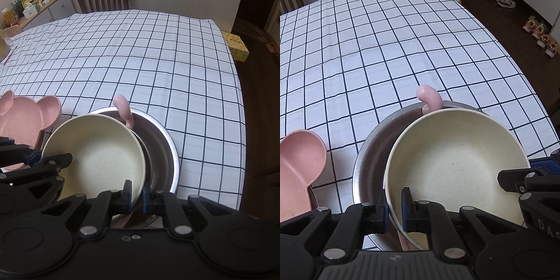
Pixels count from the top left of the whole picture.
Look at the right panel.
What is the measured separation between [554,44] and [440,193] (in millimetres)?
1967

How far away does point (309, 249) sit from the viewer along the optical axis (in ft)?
0.189

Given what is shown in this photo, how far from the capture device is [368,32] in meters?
0.379

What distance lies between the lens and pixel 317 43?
0.368m

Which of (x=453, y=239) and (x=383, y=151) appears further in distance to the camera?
(x=383, y=151)

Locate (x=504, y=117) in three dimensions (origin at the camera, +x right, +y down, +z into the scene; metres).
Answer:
(0.133, -0.036, 0.301)

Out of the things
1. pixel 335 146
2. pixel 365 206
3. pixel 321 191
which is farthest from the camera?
pixel 335 146

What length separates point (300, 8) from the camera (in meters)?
0.450

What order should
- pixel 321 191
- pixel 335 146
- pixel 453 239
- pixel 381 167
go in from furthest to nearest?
pixel 335 146
pixel 321 191
pixel 381 167
pixel 453 239

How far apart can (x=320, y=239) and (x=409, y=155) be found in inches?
3.94

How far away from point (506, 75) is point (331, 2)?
1.651 feet

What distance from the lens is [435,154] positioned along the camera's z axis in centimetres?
17.2

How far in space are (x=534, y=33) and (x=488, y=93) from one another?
5.976ft

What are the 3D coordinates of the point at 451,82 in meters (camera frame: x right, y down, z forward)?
(0.053, -0.094, 0.324)

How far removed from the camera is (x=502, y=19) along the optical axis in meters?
1.645

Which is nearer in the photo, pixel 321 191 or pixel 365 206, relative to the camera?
pixel 365 206

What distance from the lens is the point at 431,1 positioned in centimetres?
44.3

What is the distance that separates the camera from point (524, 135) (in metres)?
0.289

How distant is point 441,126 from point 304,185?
0.168m

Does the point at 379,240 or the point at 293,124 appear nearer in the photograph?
the point at 379,240

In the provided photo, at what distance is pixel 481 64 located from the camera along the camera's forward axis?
34.6cm

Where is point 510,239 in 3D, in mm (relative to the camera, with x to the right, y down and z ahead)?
(34, 36, 64)

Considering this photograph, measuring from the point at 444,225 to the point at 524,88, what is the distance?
13.07 inches
